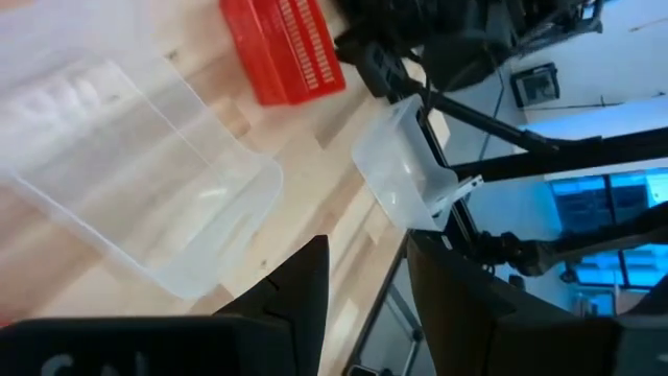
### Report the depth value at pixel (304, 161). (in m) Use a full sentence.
Pixel (304, 161) is at a depth of 0.445 m.

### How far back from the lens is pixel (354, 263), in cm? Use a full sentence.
In camera coordinates, pixel (354, 263) has a depth of 49.5 cm.

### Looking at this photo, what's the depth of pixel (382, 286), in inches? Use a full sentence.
Pixel (382, 286) has a depth from the camera of 21.3 in.

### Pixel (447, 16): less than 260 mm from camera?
nope

